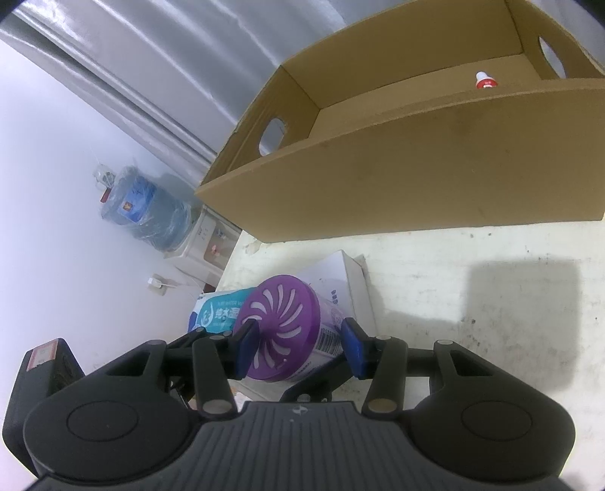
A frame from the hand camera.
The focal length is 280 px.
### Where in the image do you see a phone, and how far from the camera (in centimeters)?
I can't find the phone in this picture.

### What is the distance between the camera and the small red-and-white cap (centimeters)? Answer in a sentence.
The camera is 19.5 centimeters from the small red-and-white cap.

